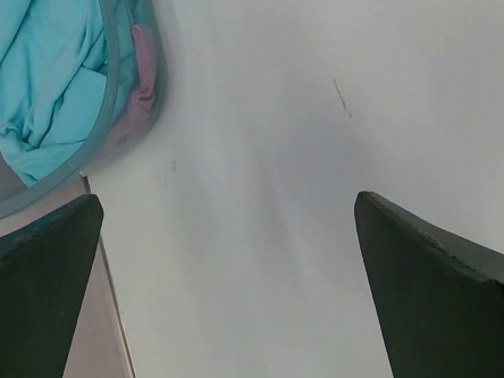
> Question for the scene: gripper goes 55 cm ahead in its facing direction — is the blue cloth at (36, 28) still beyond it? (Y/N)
N
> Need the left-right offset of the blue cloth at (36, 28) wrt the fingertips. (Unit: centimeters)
15.5 cm to the left
